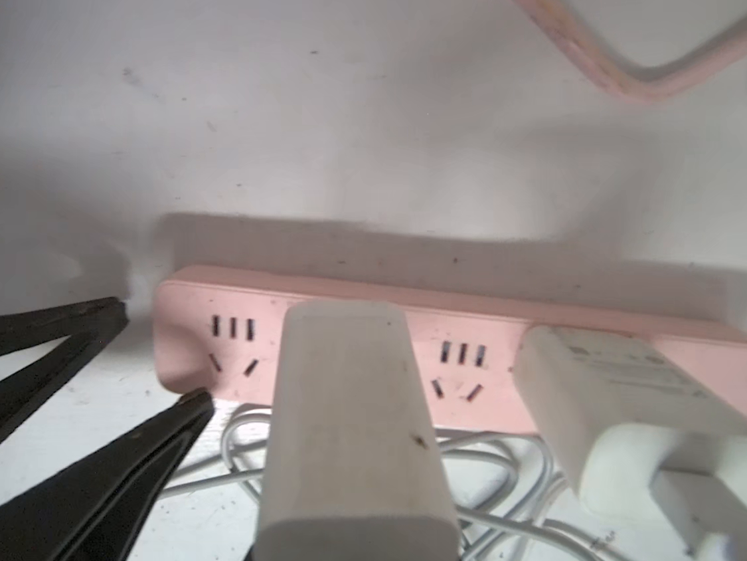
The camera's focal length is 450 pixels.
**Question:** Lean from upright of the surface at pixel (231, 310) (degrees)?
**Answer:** Approximately 89 degrees

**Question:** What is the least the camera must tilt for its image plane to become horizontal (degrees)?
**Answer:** Approximately 17 degrees

